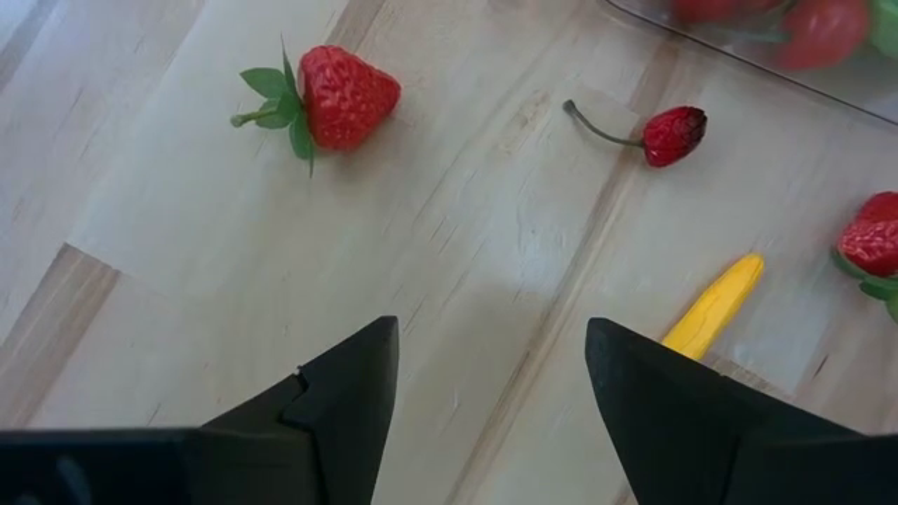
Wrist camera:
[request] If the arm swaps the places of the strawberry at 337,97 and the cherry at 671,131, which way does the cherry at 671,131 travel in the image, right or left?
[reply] Left
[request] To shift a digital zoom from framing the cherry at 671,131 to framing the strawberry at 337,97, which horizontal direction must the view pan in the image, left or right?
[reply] Left
